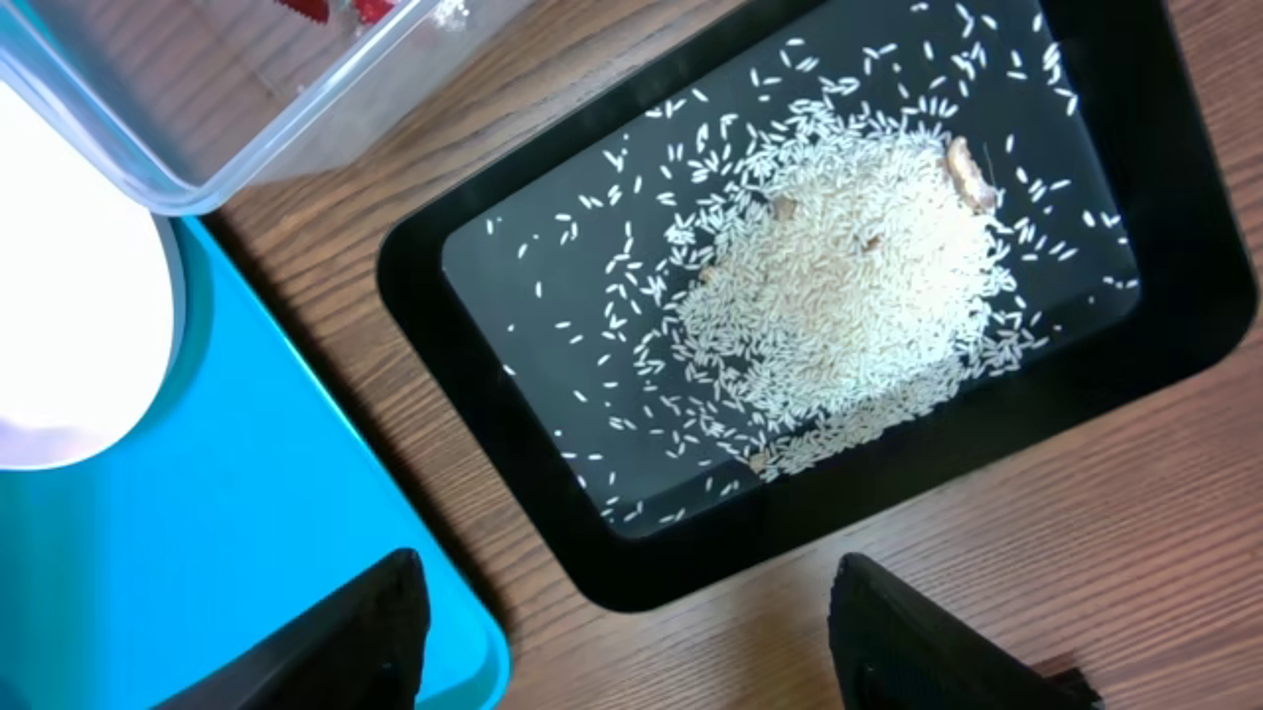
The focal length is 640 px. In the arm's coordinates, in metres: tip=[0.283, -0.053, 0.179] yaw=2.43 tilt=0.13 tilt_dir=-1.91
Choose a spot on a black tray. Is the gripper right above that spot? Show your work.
Black tray: pixel (1169, 332)
Spot straight below the gripper: (650, 303)
Error right in the picture ≈ 0.206 m
Error up in the picture ≈ -0.005 m
Picture right, in the arm's axes = (cos(yaw), sin(yaw)) = (cos(2.43), sin(2.43)) = (-0.757, 0.653)
Picture up, in the arm's axes = (-sin(yaw), cos(yaw)) = (-0.653, -0.757)
Move = error right × picture right + error up × picture up = 0.206 × (-0.757, 0.653) + (-0.005) × (-0.653, -0.757) = (-0.153, 0.138) m
Goal = tip + move = (0.283, -0.053) + (-0.153, 0.138) = (0.130, 0.085) m
Distance to move = √((-0.153)² + 0.138²) = 0.206 m
Lined up (within 0.02 m)? 0.206 ≥ 0.02, so no
